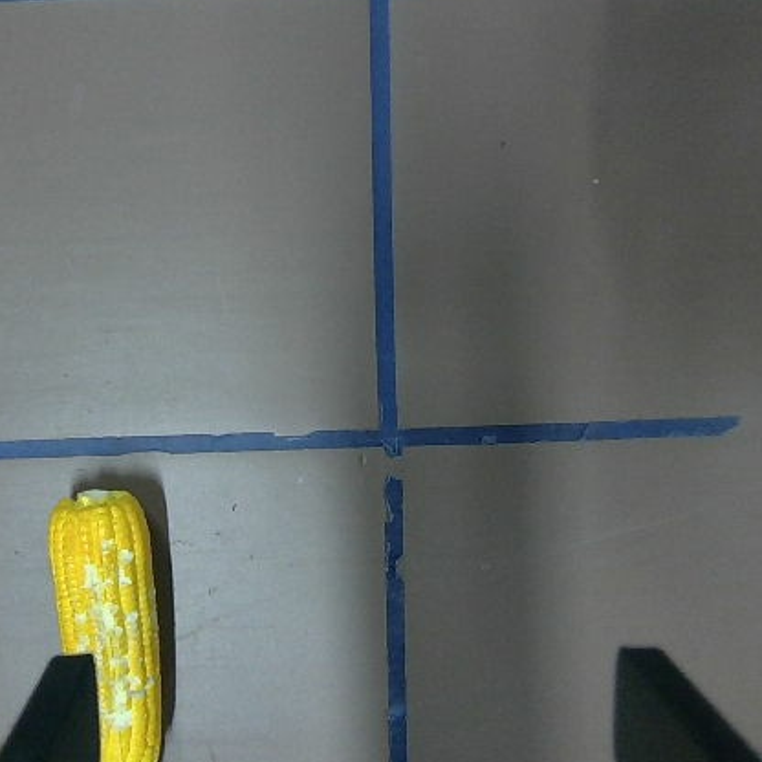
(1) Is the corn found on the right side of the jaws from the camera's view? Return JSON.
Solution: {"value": false}
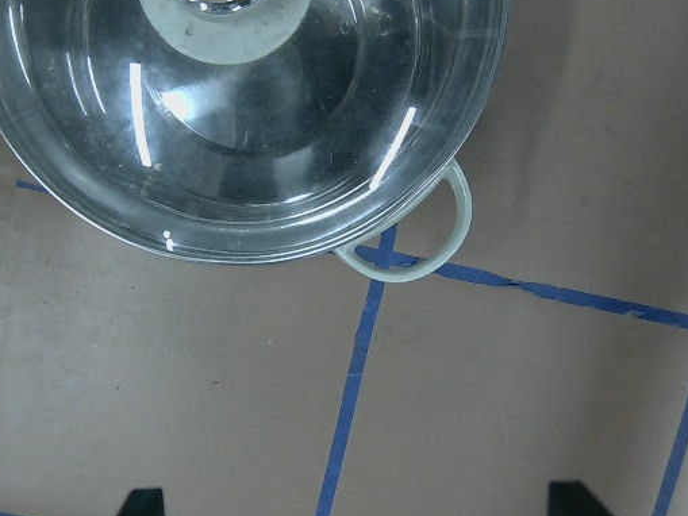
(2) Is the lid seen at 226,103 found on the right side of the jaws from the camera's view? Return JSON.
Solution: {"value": false}
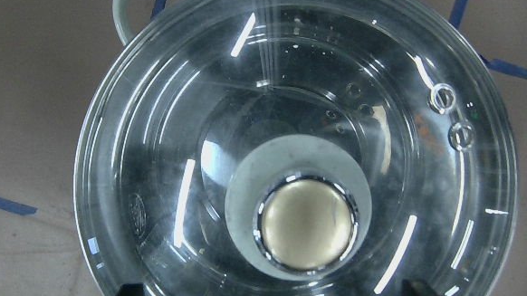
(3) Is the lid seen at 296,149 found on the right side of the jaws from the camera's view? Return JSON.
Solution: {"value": true}
